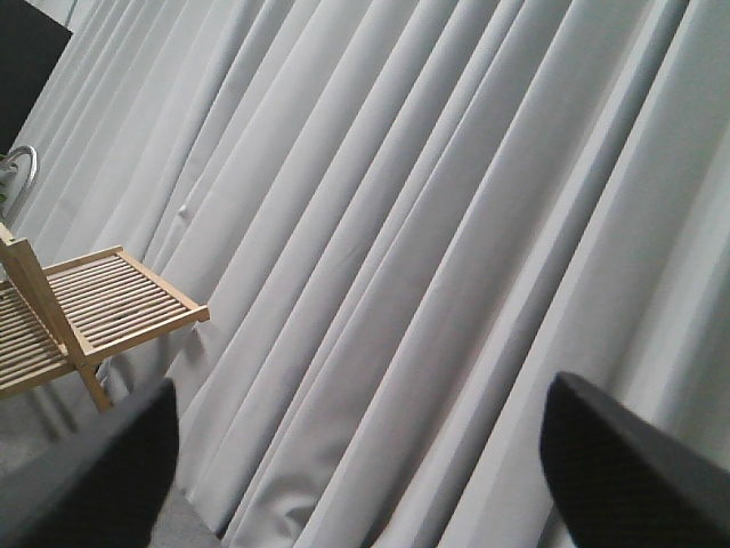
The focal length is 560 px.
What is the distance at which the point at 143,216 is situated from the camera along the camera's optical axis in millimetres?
1340

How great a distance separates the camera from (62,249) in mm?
1557

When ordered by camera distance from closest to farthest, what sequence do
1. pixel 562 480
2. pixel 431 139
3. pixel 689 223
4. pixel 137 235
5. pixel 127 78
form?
pixel 562 480, pixel 689 223, pixel 431 139, pixel 137 235, pixel 127 78

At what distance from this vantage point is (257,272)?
100.2cm

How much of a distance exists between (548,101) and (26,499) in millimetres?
752

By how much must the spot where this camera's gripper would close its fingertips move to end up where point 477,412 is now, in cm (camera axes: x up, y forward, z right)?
(-14.4, 53.6, 12.5)

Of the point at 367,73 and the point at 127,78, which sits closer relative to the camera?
the point at 367,73

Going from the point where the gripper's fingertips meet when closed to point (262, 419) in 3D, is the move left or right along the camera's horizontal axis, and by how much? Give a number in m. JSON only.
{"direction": "left", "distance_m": 0.165}

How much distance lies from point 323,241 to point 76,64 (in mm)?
1617

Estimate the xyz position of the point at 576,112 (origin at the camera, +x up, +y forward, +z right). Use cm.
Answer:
(19.5, 73.4, 27.0)

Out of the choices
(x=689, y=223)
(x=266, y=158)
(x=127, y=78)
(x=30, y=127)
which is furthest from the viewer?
(x=30, y=127)

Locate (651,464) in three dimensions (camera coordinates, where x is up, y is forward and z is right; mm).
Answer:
(-29, 80, 40)

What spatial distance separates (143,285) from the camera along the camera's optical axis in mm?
1095

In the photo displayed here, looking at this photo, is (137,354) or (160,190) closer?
(137,354)

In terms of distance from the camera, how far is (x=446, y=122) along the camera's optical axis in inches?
32.59

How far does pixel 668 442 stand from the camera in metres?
0.088

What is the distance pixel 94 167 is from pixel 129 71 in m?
0.314

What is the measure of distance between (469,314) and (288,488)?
356mm

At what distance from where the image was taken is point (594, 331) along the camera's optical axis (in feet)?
2.038

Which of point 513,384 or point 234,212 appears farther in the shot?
point 234,212

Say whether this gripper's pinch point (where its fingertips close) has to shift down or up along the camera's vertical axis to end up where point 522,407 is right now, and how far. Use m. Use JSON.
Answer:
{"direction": "down", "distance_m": 0.126}

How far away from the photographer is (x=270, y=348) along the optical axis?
0.903m

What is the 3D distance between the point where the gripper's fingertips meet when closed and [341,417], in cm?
70.6

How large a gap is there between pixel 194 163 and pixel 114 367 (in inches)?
18.90

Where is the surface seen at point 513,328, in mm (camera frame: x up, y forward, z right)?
(-78, 660, 171)

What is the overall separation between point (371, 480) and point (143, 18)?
64.29 inches

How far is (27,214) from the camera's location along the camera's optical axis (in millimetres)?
1784
